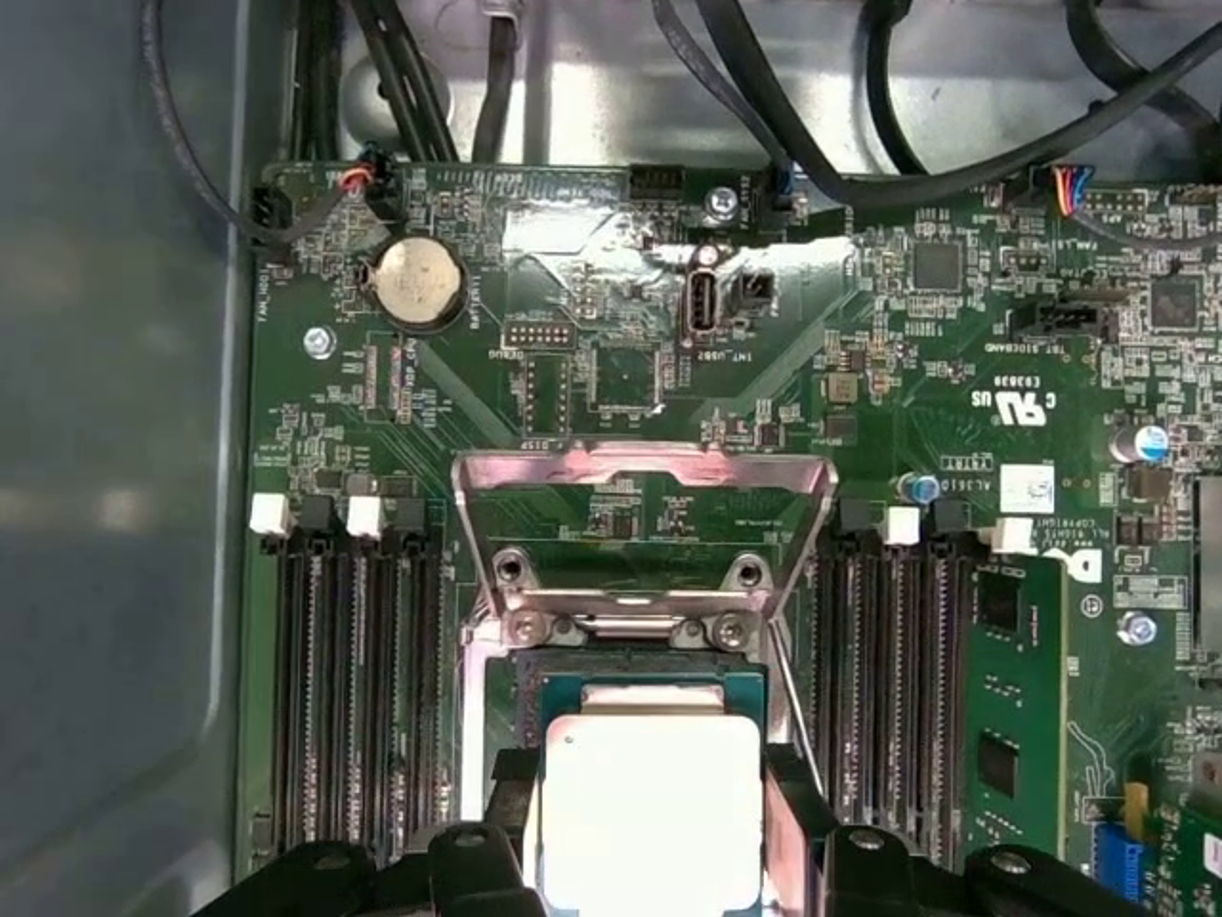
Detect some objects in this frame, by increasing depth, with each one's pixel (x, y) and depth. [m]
- black cable: [678, 37], 0.126 m
- black cable: [732, 35], 0.128 m
- green motherboard: [1001, 623], 0.161 m
- blue connector: [1119, 858], 0.169 m
- metal CPU socket bracket: [732, 618], 0.171 m
- black RAM slot: [293, 566], 0.174 m
- black RAM slot: [382, 572], 0.174 m
- black RAM slot: [333, 604], 0.174 m
- black RAM slot: [871, 623], 0.175 m
- black RAM slot: [421, 625], 0.175 m
- black RAM slot: [825, 642], 0.175 m
- black cable: [890, 125], 0.185 m
- black cable: [405, 52], 0.189 m
- black cable: [392, 83], 0.190 m
- black cable: [302, 128], 0.194 m
- black cable: [489, 132], 0.195 m
- black cable: [323, 96], 0.195 m

